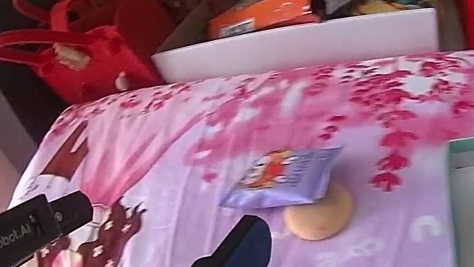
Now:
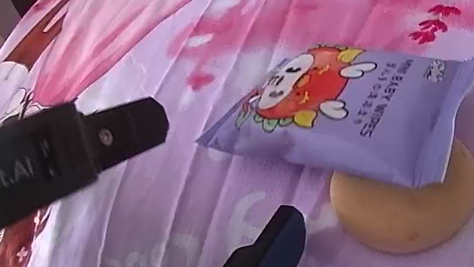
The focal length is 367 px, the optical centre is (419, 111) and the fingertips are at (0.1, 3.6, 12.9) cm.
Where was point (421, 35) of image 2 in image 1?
[324, 135]
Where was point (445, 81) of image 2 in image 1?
[327, 159]
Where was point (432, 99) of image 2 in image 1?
[320, 168]
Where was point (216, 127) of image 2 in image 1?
[226, 197]
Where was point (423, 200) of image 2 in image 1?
[326, 213]
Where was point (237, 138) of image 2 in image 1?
[238, 200]
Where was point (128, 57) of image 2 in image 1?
[155, 168]
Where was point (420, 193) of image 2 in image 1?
[323, 210]
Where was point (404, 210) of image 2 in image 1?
[318, 218]
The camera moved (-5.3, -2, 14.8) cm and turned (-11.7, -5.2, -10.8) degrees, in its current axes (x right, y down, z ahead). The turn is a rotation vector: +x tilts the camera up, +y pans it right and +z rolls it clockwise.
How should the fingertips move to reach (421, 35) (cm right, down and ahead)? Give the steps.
In image 1: (324, 135)
Lens distortion: small
Without the rotation = (324, 135) rotated by (11.7, 5.2, 10.8) degrees = (362, 45)
Disparity in x = 362 - 421 = -59 px
Pixels from centre = 362 - 419 = -57 px
Depth = (focal length * move right - pixels from centre * move ahead) / disparity = (367 * (-5.3) - (-57) * 14.8) / (-59) = (-1945.1 - (-843.6)) / (-59) = -1101.5 / (-59) = 18.7 cm
Right of the camera = (x - centre x) * depth / focal length = (421 - 419) * 18.7 / 367 = 0.1 cm
Down from the camera = (y - centre y) * depth / focal length = (35 - 111) * 18.7 / 367 = -3.9 cm
From the fingertips = (right, down, depth) - fingertips = (0.1, -3.9, 18.7) - (0.1, 3.6, 12.9) = (0.0, -7.5, 5.8) cm
Between the fingers? no
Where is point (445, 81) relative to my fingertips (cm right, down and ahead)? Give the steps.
In image 1: (327, 159)
Lens distortion: small
Without the rotation = (327, 159) rotated by (11.7, 5.2, 10.8) degrees = (362, 69)
Disparity in x = 362 - 445 = -83 px
Pixels from centre = 362 - 419 = -57 px
Depth = (focal length * move right - pixels from centre * move ahead) / disparity = (367 * (-5.3) - (-57) * 14.8) / (-83) = (-1945.1 - (-843.6)) / (-83) = -1101.5 / (-83) = 13.3 cm
Right of the camera = (x - centre x) * depth / focal length = (445 - 419) * 13.3 / 367 = 0.9 cm
Down from the camera = (y - centre y) * depth / focal length = (81 - 111) * 13.3 / 367 = -1.1 cm
From the fingertips = (right, down, depth) - fingertips = (0.9, -1.1, 13.3) - (0.1, 3.6, 12.9) = (0.8, -4.7, 0.4) cm
Between the fingers? no
